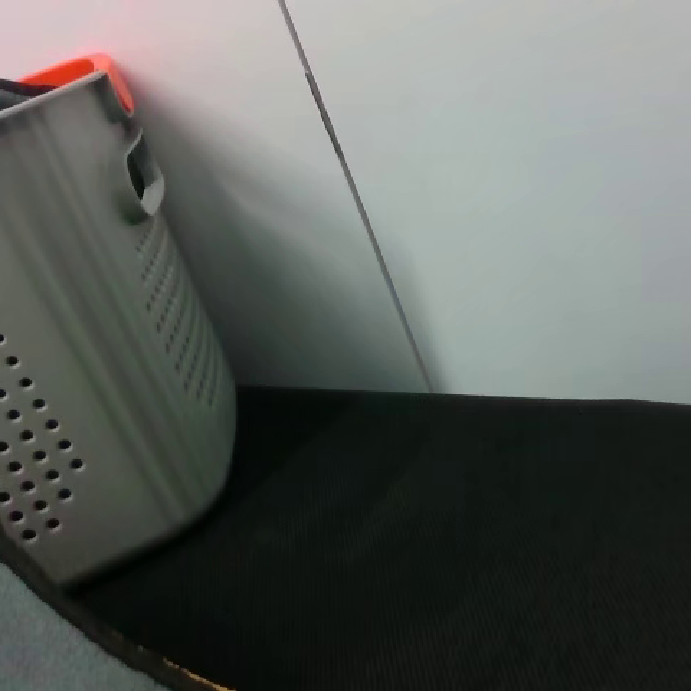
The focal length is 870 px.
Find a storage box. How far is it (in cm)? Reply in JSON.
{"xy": [97, 331], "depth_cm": 37.1}
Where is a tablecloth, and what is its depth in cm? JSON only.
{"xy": [572, 534], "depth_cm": 39.3}
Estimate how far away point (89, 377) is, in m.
0.375
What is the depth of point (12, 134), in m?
0.332
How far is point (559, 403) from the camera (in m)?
0.494
